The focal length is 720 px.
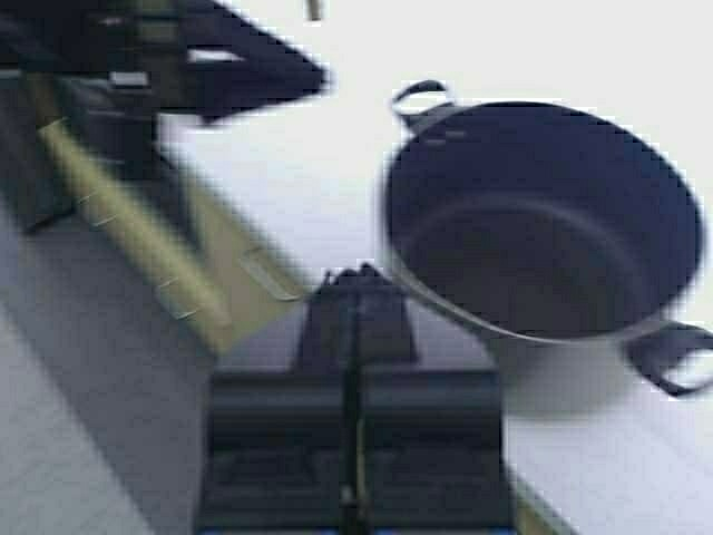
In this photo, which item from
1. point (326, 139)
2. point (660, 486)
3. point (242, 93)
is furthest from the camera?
point (326, 139)

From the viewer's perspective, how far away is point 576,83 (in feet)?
2.97

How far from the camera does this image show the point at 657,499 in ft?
1.91

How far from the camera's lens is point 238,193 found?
0.78 meters

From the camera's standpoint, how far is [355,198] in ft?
2.54

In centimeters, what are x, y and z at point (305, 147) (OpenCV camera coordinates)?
(-9.6, -11.7, 82.1)

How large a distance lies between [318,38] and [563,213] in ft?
1.36

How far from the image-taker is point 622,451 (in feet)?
1.99

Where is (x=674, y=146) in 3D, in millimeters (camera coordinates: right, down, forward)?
(335, -121, 838)

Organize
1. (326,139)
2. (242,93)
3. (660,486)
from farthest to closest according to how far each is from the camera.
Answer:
1. (326,139)
2. (660,486)
3. (242,93)

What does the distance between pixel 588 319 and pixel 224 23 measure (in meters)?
0.46

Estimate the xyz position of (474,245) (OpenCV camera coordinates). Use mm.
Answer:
(86, -4, 730)

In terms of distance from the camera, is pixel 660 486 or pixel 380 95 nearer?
pixel 660 486

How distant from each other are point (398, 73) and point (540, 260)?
33.2 cm

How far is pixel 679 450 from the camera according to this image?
0.61m

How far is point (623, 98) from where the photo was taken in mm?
889

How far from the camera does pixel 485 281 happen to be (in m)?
0.71

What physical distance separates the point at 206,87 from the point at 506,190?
45.3 cm

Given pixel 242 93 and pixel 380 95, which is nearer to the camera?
pixel 242 93

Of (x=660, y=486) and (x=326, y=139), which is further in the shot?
(x=326, y=139)

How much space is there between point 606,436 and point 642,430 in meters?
0.03

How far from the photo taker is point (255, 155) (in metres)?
0.81

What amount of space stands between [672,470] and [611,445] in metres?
0.05
